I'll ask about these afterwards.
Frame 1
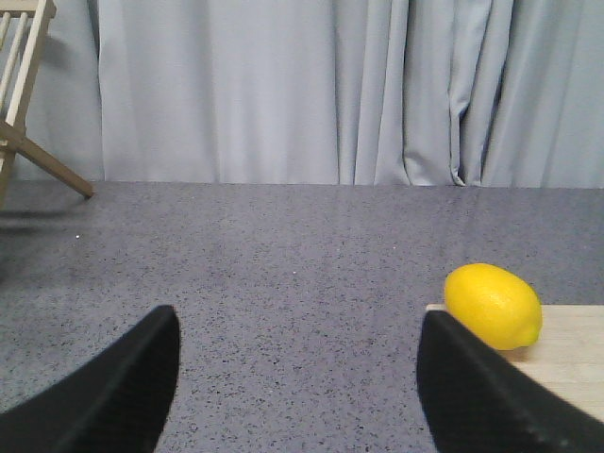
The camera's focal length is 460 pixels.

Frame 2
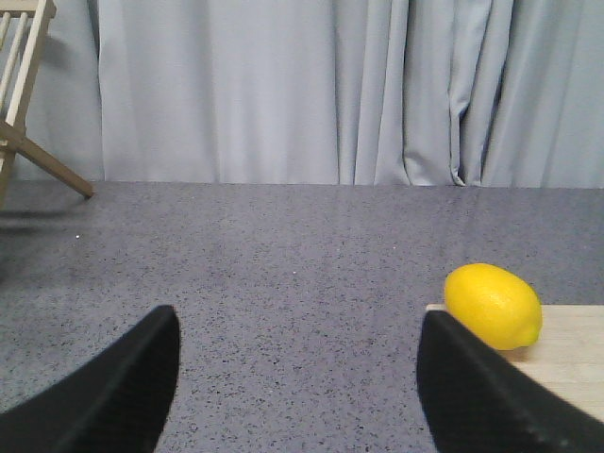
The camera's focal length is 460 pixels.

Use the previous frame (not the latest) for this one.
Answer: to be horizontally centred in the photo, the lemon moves left.
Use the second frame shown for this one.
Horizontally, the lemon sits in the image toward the right.
